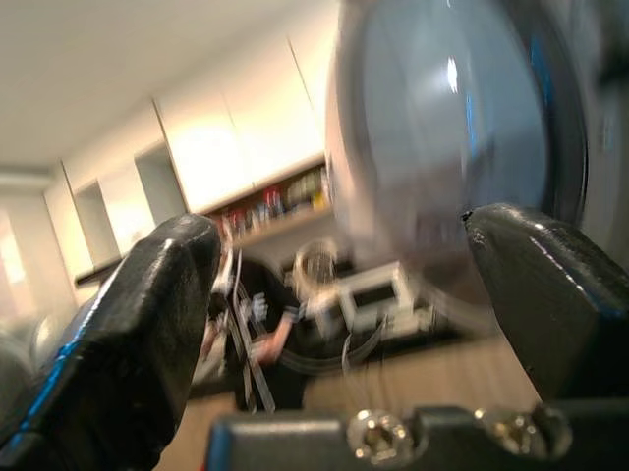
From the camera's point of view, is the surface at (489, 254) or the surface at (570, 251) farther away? surface at (489, 254)
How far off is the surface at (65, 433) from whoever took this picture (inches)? 2.4
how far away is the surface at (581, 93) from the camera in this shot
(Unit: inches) 10.1
